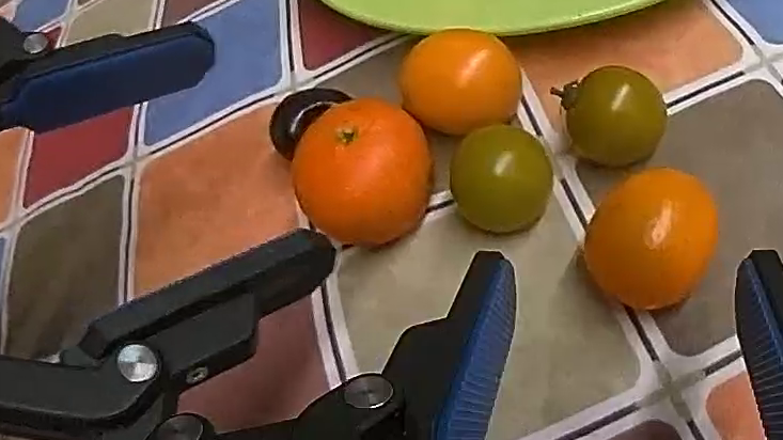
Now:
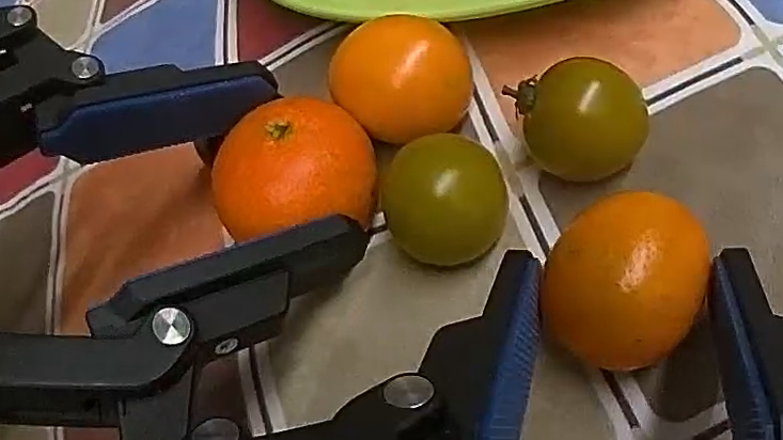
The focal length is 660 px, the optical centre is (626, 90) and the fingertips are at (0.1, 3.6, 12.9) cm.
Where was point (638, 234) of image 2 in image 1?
[661, 201]
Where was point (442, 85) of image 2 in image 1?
[499, 86]
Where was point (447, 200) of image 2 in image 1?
[505, 177]
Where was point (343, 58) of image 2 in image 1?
[413, 62]
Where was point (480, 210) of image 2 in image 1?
[533, 184]
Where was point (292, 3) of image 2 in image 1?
[360, 16]
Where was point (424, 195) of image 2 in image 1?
[486, 174]
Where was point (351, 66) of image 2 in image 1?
[421, 69]
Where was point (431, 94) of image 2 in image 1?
[490, 92]
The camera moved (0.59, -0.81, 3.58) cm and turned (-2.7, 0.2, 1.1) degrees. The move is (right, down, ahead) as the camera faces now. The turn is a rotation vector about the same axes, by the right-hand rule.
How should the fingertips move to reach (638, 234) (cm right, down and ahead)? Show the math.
Match in image 1: (661, 201)
Lens distortion: small
With the camera's turn undone = (661, 201) rotated by (2.7, -0.2, -1.1) degrees = (660, 169)
Disparity in y = 169 - 234 = -65 px
Pixels from centre = 169 - 90 = 79 px
Depth = (focal length * move down - pixels from centre * move ahead) / disparity = (660 * (-0.81) - 79 * 3.58) / (-65) = (-534.6 - 282.82) / (-65) = -817.42 / (-65) = 12.6 cm
Right of the camera = (x - centre x) * depth / focal length = (638 - 626) * 12.6 / 660 = 0.2 cm
Down from the camera = (y - centre y) * depth / focal length = (234 - 90) * 12.6 / 660 = 2.7 cm
Offset = (right, down, depth) - fingertips = (0.2, 2.7, 12.6) - (0.1, 3.6, 12.9) = (0.1, -0.9, -0.3) cm
Would closing now pinch that exact spot? yes
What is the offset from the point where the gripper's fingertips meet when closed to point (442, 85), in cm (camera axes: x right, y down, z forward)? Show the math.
Match in image 1: (499, 86)
Lens distortion: small
With the camera's turn undone = (499, 86) rotated by (2.7, -0.2, -1.1) degrees = (496, 57)
Disparity in x = 496 - 442 = 54 px
Pixels from centre = 496 - 626 = -130 px
Depth = (focal length * move right - pixels from centre * move ahead) / disparity = (660 * 0.59 - (-130) * 3.58) / 54 = (389.4 - (-465.4)) / 54 = 854.8 / 54 = 15.8 cm
Right of the camera = (x - centre x) * depth / focal length = (442 - 626) * 15.8 / 660 = -4.4 cm
Down from the camera = (y - centre y) * depth / focal length = (85 - 90) * 15.8 / 660 = -0.1 cm
Offset = (right, down, depth) - fingertips = (-4.4, -0.1, 15.8) - (0.1, 3.6, 12.9) = (-4.5, -3.7, 2.9) cm
Would closing now pinch that exact spot? no
